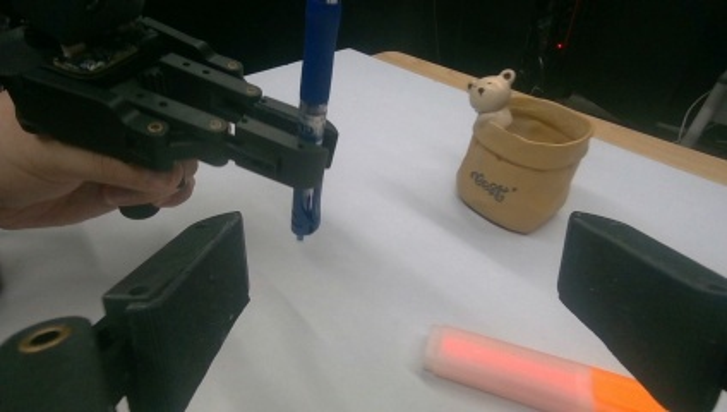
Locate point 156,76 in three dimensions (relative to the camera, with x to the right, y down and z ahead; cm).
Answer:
(-9.7, -6.1, 17.4)

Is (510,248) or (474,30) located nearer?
(510,248)

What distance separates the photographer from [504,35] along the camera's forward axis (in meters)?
1.56

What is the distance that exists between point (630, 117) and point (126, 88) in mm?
1949

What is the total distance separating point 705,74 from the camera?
1319 mm

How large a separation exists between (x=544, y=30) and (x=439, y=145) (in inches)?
65.86

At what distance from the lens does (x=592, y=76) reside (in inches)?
68.37

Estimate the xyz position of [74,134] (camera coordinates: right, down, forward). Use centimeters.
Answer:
(-11.9, -2.9, 15.2)

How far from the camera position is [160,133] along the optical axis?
0.472ft

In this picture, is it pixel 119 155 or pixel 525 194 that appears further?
pixel 525 194

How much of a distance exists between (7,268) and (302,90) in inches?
10.07

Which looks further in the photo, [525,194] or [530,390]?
[525,194]

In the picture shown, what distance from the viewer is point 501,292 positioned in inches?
9.38

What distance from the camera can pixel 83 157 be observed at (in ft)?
0.53

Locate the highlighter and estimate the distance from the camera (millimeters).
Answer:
(516,364), 185 millimeters

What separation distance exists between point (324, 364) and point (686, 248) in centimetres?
27.0

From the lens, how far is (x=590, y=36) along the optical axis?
1.70 meters

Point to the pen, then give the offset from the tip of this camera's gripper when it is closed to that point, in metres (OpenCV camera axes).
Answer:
(316, 52), offset (-0.026, -0.062, 0.023)

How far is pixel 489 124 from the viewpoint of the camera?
254mm
